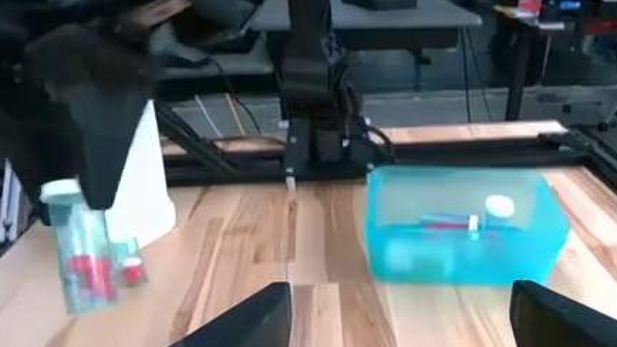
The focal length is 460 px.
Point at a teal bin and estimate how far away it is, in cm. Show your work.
Pixel: (482, 249)
Edges: (365, 223), (569, 229)
Span in the image = sqrt((569 - 365)^2 + (229 - 223)^2) = 204 px
Actual span: about 17.6 cm
Distance = focal length * actual span / span in the image = 460 * 17.6 / 204 = 39.7 cm
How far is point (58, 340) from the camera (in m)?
0.372
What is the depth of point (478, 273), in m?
0.421
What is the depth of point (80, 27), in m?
0.198
